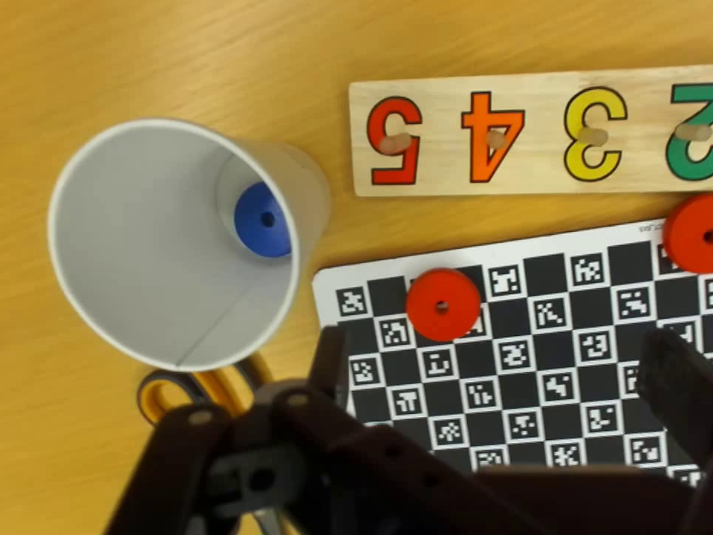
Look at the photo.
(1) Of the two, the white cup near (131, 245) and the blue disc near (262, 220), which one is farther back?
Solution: The blue disc
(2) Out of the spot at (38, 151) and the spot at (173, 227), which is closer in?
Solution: The spot at (173, 227)
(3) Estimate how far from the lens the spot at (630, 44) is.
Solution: Around 23.5 cm
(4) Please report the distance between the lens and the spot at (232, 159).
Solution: Around 28.0 cm
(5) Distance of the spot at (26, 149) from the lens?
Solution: Around 30.8 cm
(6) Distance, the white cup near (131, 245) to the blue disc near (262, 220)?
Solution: Around 7.7 cm
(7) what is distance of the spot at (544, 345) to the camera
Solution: Around 27.3 cm
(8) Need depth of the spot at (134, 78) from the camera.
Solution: Around 28.4 cm
